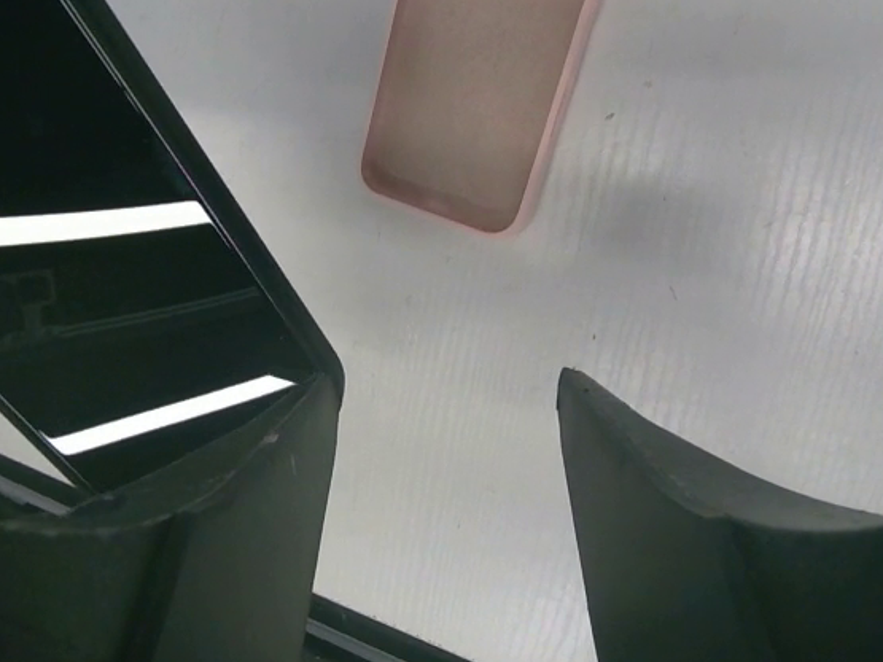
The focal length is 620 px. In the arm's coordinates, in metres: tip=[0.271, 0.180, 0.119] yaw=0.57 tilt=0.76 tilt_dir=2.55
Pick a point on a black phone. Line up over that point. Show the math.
Black phone: at (121, 311)
Where the gripper would land: (549, 304)
Gap right in the image: about -0.056 m
Gap up in the image: about 0.023 m
Image right, in the arm's axes = (cos(yaw), sin(yaw)) = (cos(0.57), sin(0.57)) = (0.842, 0.540)
Image up, in the arm's axes = (-sin(yaw), cos(yaw)) = (-0.540, 0.842)
Move = gap right * image right + gap up * image up = -0.056 * (0.842, 0.540) + 0.023 * (-0.540, 0.842) = (-0.060, -0.011) m
Goal = tip + move = (0.271, 0.180) + (-0.060, -0.011) = (0.211, 0.169) m
Length of the move = sqrt((-0.060)^2 + (-0.011)^2) = 0.061 m
Lined up already (within 0.02 m)? 0.061 >= 0.02, so no
